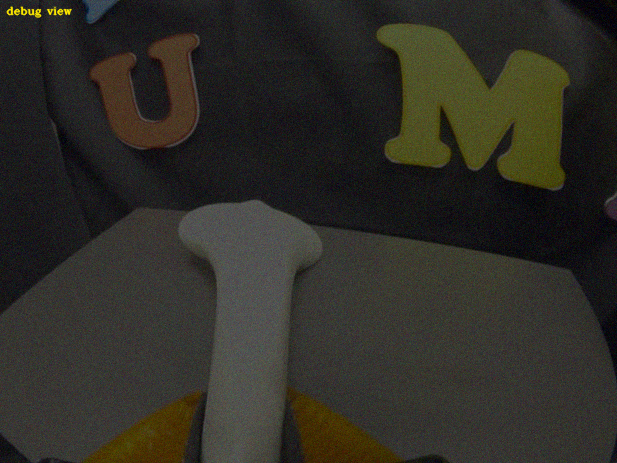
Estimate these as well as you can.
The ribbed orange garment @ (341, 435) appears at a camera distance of nine centimetres.
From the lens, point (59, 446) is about eight centimetres away.
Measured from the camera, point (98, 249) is twenty-six centimetres away.
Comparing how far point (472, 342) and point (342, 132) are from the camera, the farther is point (342, 132).
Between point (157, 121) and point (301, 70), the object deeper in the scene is point (157, 121).
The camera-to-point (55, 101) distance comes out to forty-nine centimetres.
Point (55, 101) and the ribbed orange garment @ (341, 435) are eighty-five centimetres apart.
